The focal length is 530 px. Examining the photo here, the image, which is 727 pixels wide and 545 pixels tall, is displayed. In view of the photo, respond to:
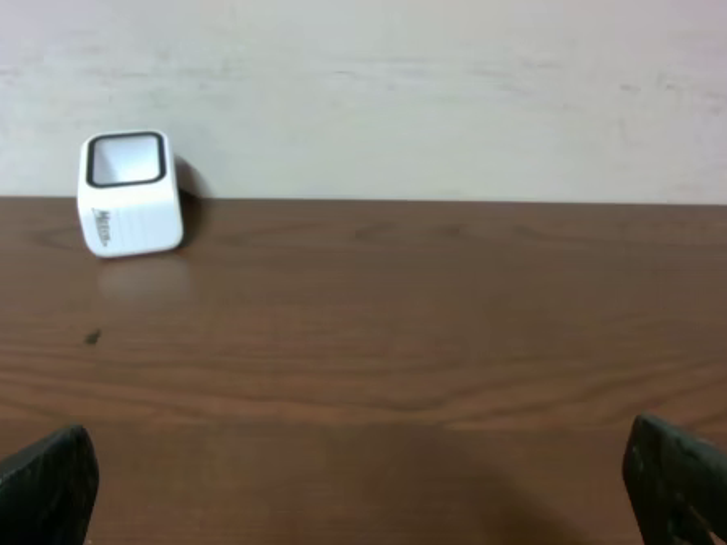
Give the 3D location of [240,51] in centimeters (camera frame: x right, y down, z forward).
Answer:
(-12.4, -22.4, 53.0)

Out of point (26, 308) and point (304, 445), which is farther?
point (26, 308)

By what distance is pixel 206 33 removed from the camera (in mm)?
522

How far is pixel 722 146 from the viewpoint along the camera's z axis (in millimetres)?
586

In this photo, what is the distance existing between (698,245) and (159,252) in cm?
53.5

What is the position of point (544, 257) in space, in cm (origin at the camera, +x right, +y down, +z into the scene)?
(17.3, -1.5, 50.9)

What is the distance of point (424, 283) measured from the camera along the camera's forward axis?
0.463 metres

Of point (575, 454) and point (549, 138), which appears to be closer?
point (575, 454)

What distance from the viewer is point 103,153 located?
497mm

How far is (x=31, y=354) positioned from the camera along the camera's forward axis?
1.210 ft

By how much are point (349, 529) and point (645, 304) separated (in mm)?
319

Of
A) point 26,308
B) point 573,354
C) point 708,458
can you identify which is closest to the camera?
point 708,458

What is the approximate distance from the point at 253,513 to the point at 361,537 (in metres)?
0.056

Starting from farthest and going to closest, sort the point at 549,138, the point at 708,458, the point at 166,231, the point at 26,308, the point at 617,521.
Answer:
the point at 549,138 > the point at 166,231 > the point at 26,308 > the point at 617,521 > the point at 708,458

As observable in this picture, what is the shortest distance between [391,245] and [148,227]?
0.228 metres

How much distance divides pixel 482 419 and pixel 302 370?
12.3 centimetres

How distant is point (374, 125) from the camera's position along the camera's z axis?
570 millimetres

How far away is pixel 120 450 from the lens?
0.299 m

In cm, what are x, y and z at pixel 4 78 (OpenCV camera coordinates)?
(-37.9, -20.5, 54.3)

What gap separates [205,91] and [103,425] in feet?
1.213

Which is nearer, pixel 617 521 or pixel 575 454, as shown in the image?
pixel 617 521

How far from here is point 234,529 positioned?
260mm

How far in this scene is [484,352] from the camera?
383 mm
